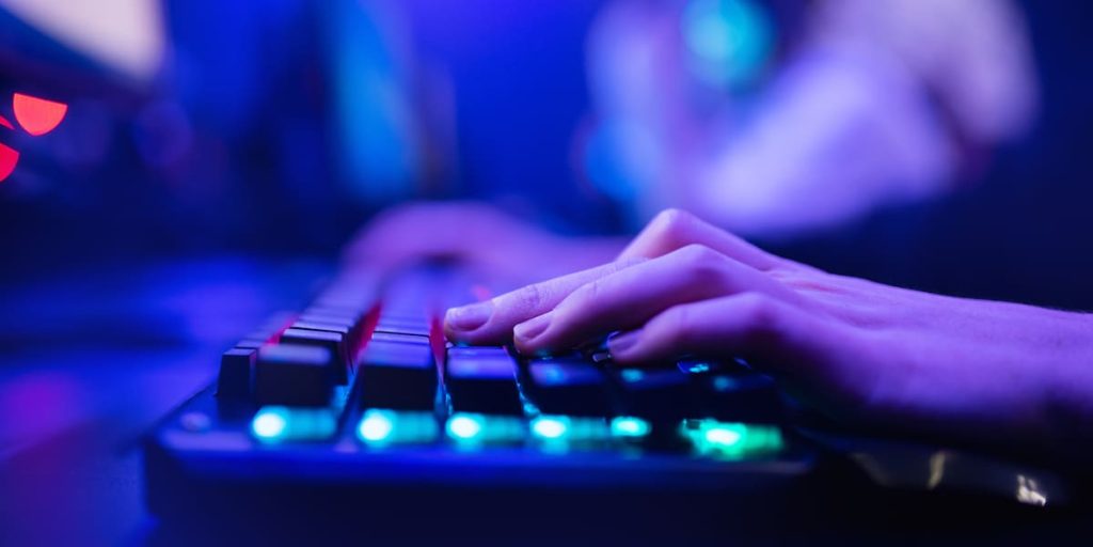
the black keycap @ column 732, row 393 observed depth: 192 mm
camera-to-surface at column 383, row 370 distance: 190 mm
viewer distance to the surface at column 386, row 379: 190 mm
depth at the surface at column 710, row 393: 194 mm
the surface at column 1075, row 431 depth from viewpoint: 209 mm
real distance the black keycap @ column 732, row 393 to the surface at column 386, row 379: 71 mm
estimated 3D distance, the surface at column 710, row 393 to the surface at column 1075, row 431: 86 mm
